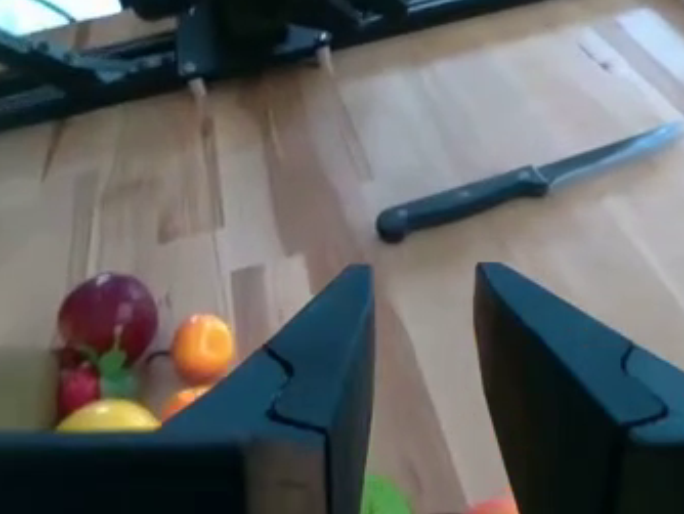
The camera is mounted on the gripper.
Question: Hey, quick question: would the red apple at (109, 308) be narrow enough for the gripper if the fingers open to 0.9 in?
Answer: no

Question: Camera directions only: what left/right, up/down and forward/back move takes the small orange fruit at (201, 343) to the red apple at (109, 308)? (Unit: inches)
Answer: 1.8 in left; 0.7 in up; 0.1 in forward

